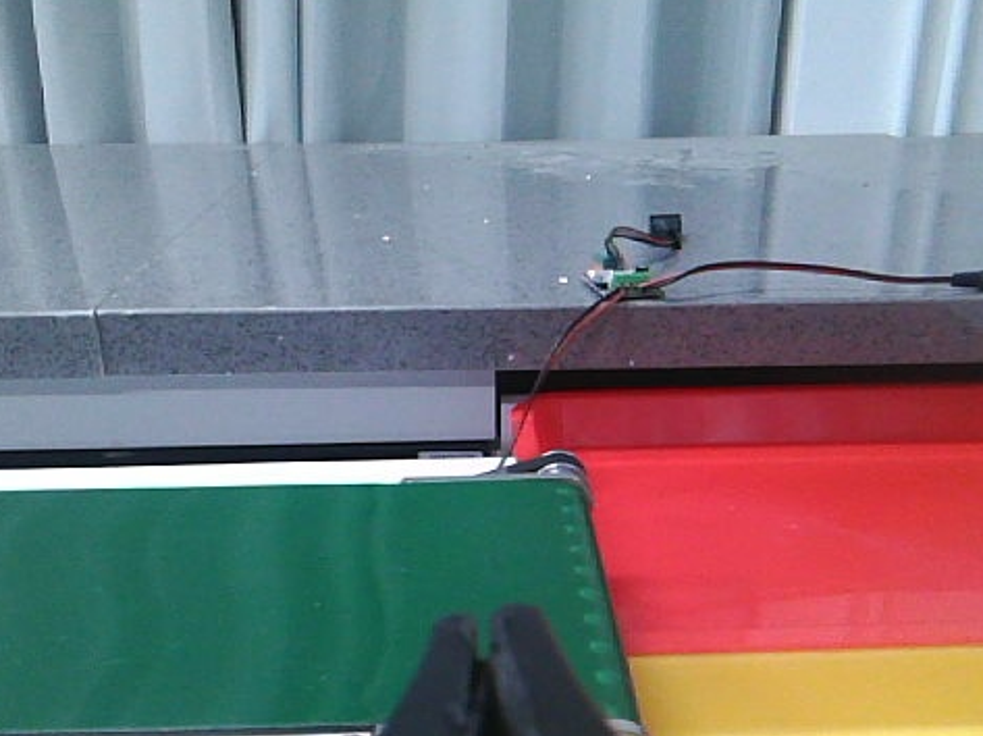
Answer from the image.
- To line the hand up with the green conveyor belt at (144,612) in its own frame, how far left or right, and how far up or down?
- 11.7 centimetres to the left, then 11.4 centimetres down.
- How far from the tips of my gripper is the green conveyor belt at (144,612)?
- Roughly 26.0 centimetres.
